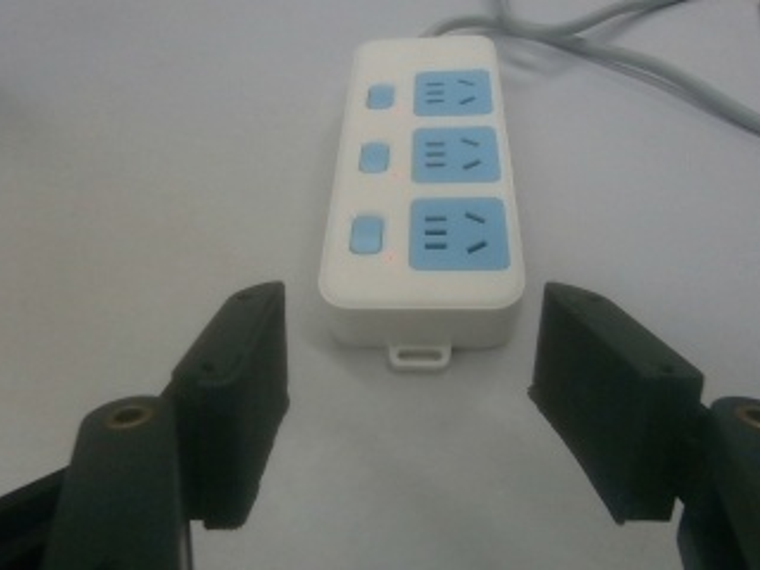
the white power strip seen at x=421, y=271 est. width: 6.9 centimetres.
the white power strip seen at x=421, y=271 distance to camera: 17.7 centimetres.
